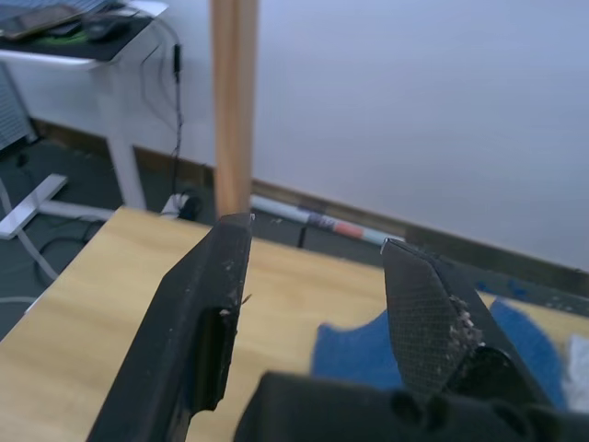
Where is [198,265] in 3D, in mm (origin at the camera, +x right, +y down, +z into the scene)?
(-18, 9, 70)

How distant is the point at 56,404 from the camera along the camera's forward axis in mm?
250

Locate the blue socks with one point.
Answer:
(368, 345)

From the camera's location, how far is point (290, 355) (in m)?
0.26

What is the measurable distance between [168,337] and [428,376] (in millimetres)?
48

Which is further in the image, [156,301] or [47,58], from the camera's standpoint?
[47,58]

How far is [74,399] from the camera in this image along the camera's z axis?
25.1 centimetres

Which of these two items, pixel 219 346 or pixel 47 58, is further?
pixel 47 58

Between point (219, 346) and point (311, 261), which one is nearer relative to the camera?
point (219, 346)

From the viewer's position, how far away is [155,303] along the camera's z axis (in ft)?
0.21

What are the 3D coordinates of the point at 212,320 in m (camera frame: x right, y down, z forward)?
(-0.014, 0.017, 0.062)

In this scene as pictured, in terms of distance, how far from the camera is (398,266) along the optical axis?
90 millimetres

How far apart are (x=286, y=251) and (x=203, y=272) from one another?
0.845 ft

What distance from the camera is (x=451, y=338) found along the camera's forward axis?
0.06m

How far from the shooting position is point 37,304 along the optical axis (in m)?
0.32

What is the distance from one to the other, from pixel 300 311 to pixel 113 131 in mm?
858

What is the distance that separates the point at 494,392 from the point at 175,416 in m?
0.05

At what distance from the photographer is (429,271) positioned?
77 millimetres
